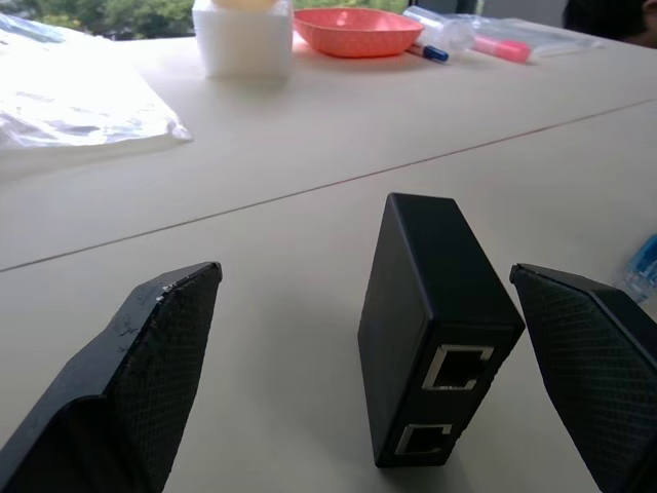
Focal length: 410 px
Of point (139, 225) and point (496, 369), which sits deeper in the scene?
point (139, 225)
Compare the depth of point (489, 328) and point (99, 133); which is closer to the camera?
point (489, 328)
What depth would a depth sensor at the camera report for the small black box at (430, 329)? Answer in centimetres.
approx. 8 cm
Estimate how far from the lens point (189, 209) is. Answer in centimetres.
approx. 20 cm
